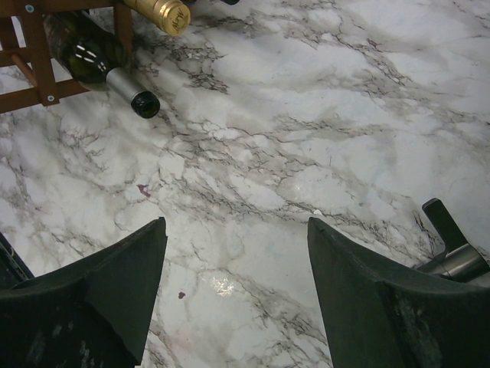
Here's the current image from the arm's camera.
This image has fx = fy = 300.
### Would shifting the gripper to the left, as the camera sees it, shrink its sideways misalignment with the bottle at [87, 50]? Format: JSON
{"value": "yes"}

### To set a sponge in the same half of the image as the part of the wine rack at [47, 91], should the robot put it in the left or right half? Format: JSON
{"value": "left"}

